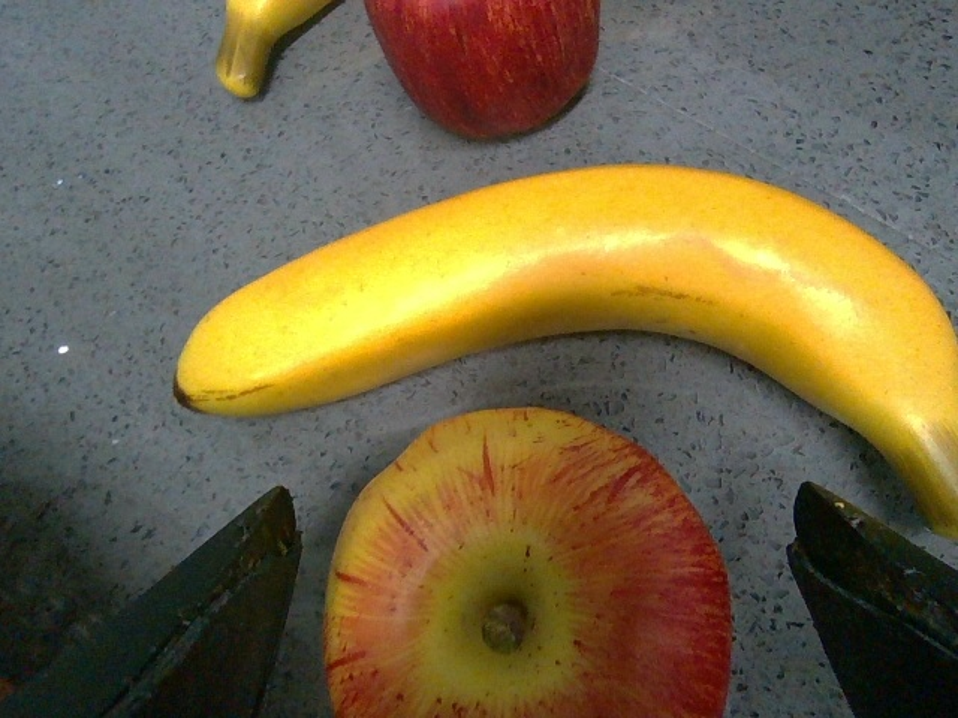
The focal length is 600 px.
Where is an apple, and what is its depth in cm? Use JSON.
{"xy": [529, 576], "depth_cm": 8.7}
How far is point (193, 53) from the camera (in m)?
0.243
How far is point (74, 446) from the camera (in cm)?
17.7
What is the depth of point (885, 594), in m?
0.077
